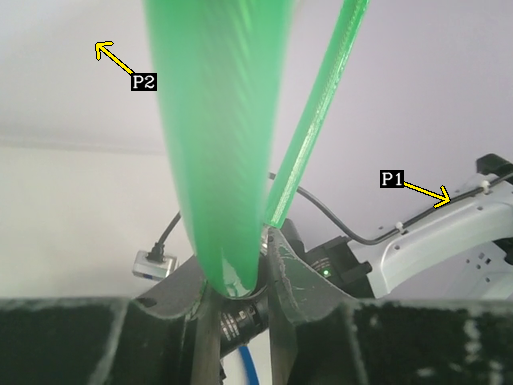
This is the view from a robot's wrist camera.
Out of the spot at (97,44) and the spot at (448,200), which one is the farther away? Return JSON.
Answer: {"answer": "spot at (97,44)"}
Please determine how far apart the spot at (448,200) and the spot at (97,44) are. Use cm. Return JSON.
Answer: {"answer_cm": 66.3}
